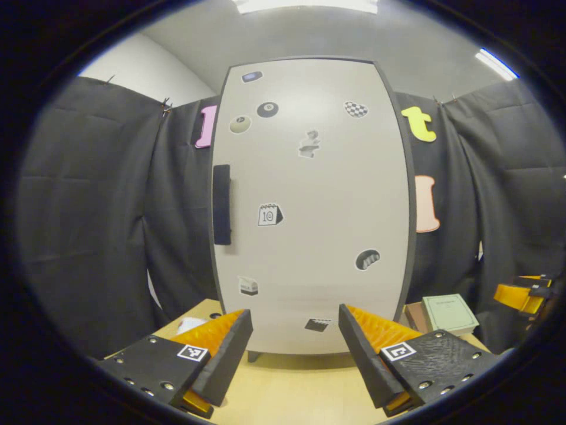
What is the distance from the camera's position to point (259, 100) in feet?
1.04

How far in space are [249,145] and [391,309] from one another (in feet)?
1.45

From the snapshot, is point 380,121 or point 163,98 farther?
point 163,98

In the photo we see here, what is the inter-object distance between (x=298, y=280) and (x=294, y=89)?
418 mm

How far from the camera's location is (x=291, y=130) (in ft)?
1.00

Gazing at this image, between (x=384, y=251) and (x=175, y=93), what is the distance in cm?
224.3

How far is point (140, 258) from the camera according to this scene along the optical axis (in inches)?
30.22

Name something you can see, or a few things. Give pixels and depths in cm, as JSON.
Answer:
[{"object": "cabinet", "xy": [313, 195], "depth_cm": 30.0}, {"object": "black vertical handle", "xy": [221, 204], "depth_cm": 31.3}]

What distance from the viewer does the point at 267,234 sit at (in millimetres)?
314

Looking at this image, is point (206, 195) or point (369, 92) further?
point (206, 195)

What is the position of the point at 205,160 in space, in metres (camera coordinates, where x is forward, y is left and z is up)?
(0.877, 0.401, 0.300)

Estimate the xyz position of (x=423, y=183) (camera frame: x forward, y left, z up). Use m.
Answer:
(0.712, -0.670, 0.161)

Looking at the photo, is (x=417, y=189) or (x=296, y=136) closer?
(x=296, y=136)

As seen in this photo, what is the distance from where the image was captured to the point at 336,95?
29.1 centimetres

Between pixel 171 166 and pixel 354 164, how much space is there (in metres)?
0.99

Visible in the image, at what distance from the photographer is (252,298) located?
324 mm

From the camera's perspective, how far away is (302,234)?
0.998 feet

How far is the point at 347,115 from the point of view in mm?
288
